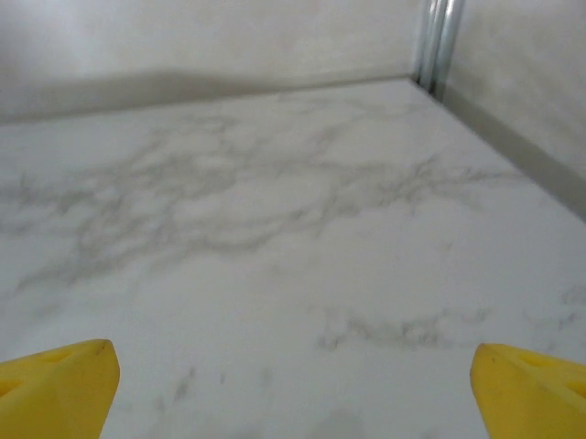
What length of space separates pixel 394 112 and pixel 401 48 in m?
0.124

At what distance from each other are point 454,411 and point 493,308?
6.6 cm

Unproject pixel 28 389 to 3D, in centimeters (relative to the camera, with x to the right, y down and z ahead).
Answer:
(-4.9, 3.1, 6.6)

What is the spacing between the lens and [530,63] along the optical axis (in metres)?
0.327

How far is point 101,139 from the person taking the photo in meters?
0.372

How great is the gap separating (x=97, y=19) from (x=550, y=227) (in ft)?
1.505

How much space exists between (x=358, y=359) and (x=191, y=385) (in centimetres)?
8.2

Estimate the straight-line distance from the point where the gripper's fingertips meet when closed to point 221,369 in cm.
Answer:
9.9

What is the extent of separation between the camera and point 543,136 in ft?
1.086

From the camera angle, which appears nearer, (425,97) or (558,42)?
(558,42)

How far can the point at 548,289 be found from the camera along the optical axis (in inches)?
8.12

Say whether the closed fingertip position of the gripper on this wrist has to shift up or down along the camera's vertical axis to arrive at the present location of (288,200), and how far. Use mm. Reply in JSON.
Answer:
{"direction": "up", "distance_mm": 53}

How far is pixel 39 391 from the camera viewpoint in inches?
2.64

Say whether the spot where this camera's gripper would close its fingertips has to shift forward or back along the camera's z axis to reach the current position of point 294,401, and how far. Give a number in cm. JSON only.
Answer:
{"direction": "forward", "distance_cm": 7.1}

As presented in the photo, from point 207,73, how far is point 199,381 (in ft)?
1.216

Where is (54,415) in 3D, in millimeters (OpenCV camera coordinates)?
(-47, 39, 71)

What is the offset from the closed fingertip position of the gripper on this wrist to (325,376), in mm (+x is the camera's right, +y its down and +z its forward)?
(15, 38, 80)

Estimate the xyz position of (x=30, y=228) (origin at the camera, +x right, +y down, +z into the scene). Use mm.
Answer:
(-196, 4, 267)

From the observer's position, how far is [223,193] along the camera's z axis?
29.0 cm

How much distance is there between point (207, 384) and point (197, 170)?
19.6 cm

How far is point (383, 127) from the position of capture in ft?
1.204

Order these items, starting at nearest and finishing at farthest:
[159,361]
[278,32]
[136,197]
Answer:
1. [159,361]
2. [136,197]
3. [278,32]

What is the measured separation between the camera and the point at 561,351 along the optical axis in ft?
0.583

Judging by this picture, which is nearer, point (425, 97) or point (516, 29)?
point (516, 29)

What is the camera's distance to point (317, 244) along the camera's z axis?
0.242 m

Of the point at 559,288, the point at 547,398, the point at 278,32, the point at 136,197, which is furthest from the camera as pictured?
the point at 278,32
